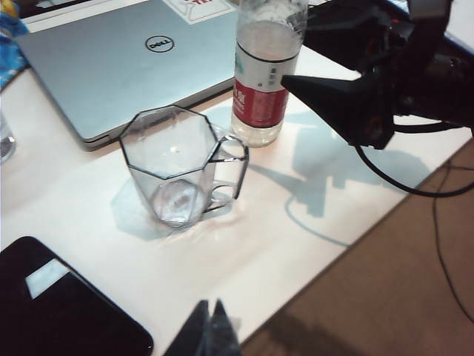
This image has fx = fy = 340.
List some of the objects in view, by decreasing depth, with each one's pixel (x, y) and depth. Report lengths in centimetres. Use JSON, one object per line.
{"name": "blue plastic bag", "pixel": [12, 61], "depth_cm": 44.8}
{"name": "gray Dell laptop", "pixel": [103, 70], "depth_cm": 44.0}
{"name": "clear glass cup", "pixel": [7, 140], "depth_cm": 36.4}
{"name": "clear plastic mug", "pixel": [183, 167], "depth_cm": 34.1}
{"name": "black smartphone", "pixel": [47, 308], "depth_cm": 28.0}

